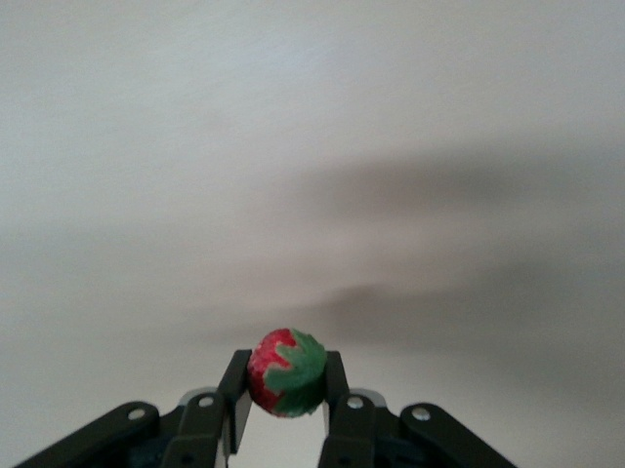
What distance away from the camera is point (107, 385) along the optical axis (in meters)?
0.25

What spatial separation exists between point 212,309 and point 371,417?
137mm

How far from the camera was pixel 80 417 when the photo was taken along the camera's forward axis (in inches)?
10.15

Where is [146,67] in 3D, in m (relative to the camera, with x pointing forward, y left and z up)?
(0.191, 0.085, 0.086)

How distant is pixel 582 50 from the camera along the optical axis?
0.549 feet

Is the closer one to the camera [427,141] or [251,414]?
[427,141]

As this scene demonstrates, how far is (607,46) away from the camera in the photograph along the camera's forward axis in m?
0.17

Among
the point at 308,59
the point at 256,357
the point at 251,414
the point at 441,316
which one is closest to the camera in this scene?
the point at 256,357

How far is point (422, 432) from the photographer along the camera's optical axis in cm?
10.1

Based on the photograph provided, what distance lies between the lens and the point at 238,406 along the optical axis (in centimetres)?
13.1

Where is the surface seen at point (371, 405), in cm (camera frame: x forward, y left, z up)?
(11.6, -1.8, -5.3)

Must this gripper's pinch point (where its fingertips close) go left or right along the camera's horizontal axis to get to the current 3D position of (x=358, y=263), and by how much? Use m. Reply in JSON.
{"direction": "right", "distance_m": 0.035}

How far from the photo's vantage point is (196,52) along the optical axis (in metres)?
0.19

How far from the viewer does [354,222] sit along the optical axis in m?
0.20

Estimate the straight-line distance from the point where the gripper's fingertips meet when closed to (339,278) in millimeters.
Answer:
63

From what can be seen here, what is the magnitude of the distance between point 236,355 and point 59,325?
0.523 feet

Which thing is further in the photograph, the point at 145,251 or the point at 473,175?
the point at 145,251

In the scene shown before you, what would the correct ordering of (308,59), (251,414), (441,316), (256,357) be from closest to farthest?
(256,357) → (308,59) → (441,316) → (251,414)

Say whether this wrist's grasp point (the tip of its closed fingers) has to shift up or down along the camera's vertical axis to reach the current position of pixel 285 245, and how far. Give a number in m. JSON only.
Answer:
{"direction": "up", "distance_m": 0.054}

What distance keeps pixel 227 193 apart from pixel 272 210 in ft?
0.09

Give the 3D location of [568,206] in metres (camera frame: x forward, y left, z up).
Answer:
(0.186, -0.126, 0.015)

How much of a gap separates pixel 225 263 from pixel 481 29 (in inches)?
6.83

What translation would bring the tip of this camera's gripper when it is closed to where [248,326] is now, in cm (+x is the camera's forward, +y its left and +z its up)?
(6.0, 2.9, 0.6)

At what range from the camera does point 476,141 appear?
182 millimetres

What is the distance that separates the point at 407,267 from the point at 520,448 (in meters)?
0.13

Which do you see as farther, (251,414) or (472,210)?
(251,414)

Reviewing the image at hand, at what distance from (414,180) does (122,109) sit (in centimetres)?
15.7
